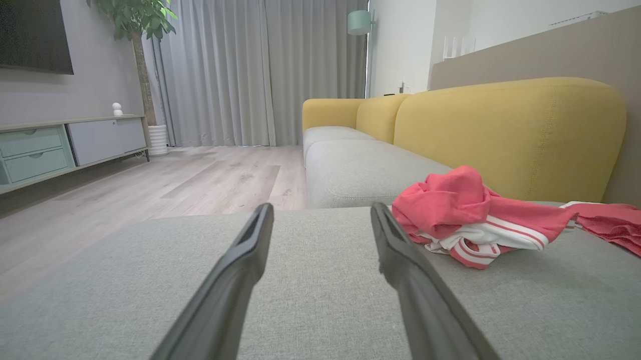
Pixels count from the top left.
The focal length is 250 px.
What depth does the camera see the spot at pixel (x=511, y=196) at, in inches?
29.9 in.
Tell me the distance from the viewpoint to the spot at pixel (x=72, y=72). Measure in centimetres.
198.3 cm.
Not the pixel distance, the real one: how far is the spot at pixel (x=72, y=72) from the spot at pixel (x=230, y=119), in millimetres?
1850 mm.
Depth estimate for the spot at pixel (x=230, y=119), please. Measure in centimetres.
366.1 cm.
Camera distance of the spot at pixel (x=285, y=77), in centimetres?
355.9 cm.
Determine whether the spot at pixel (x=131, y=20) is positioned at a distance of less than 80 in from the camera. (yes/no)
No.
